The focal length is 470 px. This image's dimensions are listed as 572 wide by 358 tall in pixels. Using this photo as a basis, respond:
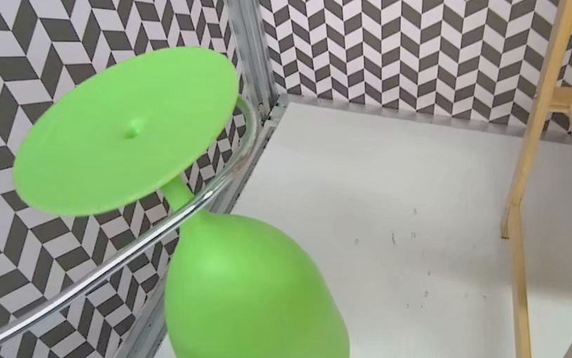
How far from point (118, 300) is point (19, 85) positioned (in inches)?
9.73

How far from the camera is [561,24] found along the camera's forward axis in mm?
319

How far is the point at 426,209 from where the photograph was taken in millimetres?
504

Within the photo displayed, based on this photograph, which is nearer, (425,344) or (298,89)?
(425,344)

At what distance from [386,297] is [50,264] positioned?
0.308 m

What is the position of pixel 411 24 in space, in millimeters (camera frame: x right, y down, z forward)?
(152, -171, 536)

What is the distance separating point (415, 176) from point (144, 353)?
338 millimetres

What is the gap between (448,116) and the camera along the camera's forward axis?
60.5cm

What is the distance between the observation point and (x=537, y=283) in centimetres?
43.5

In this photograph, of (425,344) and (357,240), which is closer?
(425,344)

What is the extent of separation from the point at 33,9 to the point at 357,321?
14.32 inches

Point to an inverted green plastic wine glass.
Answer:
(248, 316)

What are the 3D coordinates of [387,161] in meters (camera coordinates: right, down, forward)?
(0.126, -0.021, 0.556)

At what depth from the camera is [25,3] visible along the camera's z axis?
36.7 cm

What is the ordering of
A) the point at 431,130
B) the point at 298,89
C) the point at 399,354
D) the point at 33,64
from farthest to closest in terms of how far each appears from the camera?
the point at 298,89, the point at 431,130, the point at 399,354, the point at 33,64

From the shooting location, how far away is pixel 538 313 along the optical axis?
0.418 m

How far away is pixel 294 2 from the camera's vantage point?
0.578 m

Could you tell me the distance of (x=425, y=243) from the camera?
0.478m
